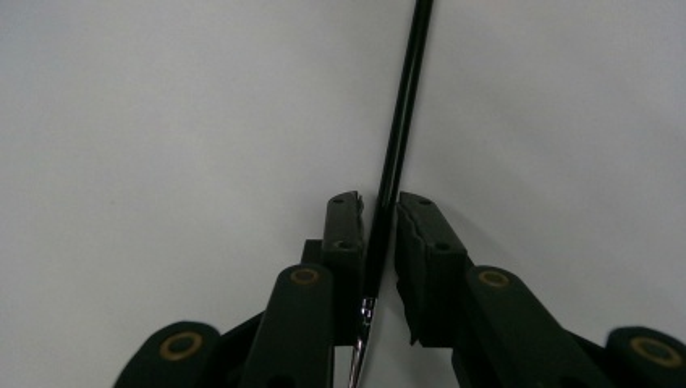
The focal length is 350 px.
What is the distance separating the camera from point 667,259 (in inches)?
4.10

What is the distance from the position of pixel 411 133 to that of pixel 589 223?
61 millimetres

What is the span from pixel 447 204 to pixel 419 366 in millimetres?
49

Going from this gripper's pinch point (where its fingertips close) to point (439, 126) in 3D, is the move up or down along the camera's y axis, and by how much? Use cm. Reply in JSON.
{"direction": "up", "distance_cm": 3.0}

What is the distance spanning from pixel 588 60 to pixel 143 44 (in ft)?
0.479

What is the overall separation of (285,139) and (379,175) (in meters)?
0.032

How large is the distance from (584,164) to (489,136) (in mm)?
30

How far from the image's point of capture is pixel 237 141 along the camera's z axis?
11.2 centimetres

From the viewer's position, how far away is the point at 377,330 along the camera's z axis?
0.104 m

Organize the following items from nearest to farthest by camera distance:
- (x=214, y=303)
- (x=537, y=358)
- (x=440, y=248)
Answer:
(x=537, y=358) → (x=440, y=248) → (x=214, y=303)

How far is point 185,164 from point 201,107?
0.063ft

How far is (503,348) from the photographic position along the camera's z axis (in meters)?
0.051

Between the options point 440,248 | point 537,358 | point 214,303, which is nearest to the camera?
point 537,358

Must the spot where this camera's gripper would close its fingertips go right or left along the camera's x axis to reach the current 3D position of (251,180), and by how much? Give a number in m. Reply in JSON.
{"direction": "left", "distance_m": 0.037}

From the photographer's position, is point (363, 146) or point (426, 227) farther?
point (363, 146)

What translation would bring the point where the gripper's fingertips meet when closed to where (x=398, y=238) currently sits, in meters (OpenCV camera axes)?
(0.005, 0.003, -0.024)

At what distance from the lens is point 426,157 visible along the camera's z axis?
0.360 feet

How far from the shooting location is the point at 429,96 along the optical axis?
4.41 inches

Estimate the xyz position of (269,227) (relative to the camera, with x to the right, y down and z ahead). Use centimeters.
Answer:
(-2.2, 1.0, 10.9)

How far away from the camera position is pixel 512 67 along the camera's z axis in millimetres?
112

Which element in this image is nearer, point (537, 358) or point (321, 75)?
point (537, 358)

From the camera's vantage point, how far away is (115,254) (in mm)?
109

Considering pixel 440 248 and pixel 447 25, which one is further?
pixel 447 25

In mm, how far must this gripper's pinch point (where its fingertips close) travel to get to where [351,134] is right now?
28

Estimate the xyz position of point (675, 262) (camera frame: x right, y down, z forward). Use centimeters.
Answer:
(10.0, 2.0, 10.4)

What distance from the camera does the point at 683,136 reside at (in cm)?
10.8

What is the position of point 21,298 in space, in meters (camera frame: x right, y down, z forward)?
(-0.100, 0.032, 0.109)
